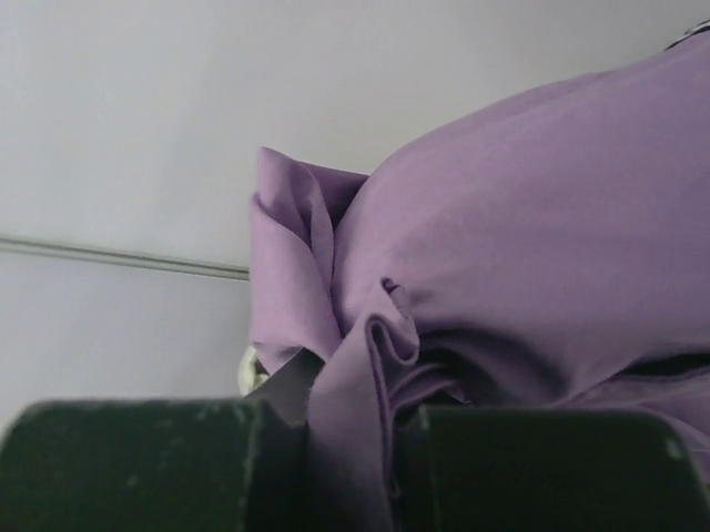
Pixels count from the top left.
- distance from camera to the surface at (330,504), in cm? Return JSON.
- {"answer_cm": 6.4}
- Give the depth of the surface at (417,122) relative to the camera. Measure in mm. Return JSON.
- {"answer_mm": 548}
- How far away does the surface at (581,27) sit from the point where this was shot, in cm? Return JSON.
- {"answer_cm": 41.2}
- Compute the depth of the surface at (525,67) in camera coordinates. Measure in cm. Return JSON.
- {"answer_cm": 45.9}
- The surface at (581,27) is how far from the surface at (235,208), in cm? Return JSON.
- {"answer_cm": 57.2}
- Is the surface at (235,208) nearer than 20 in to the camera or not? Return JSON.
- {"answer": false}
